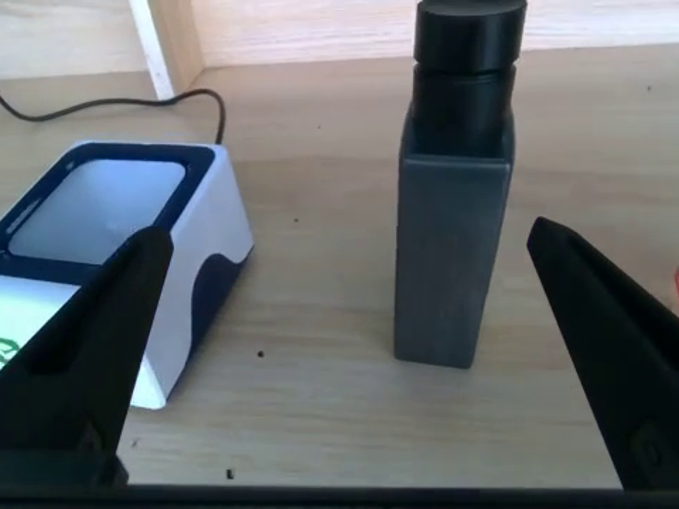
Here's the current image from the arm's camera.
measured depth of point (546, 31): 0.479 m
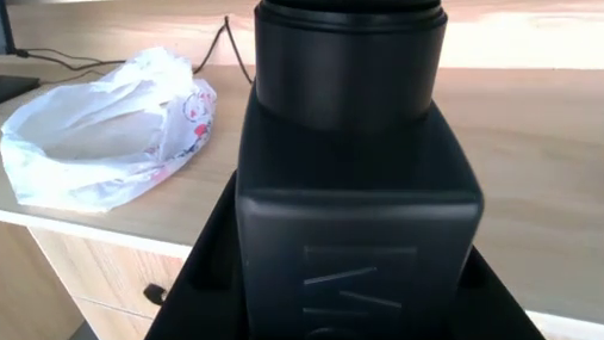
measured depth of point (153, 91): 0.645 m
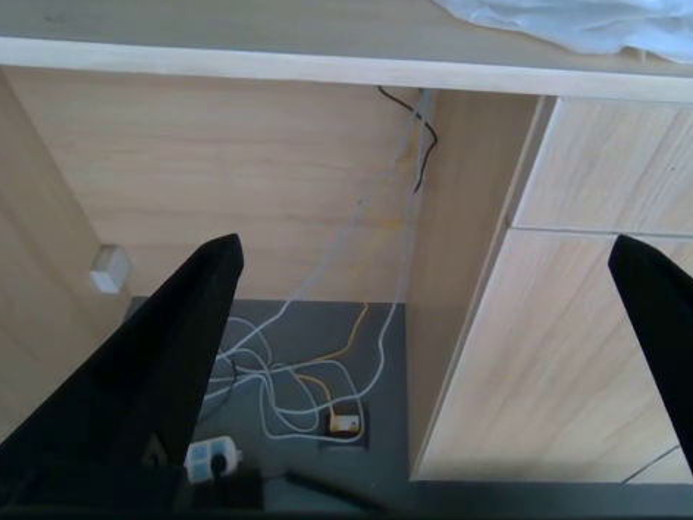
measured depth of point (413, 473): 0.991 m
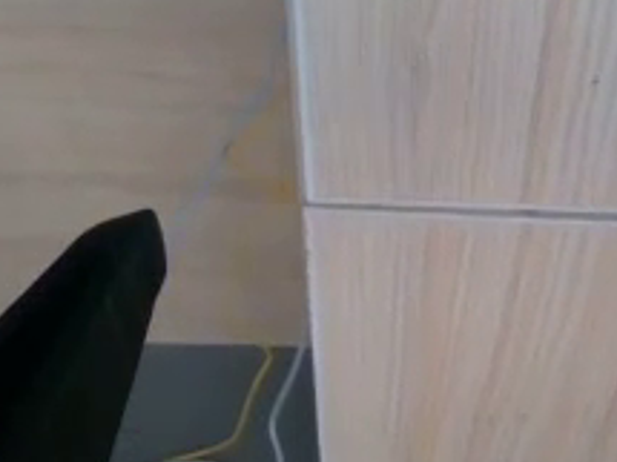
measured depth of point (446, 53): 0.353 m
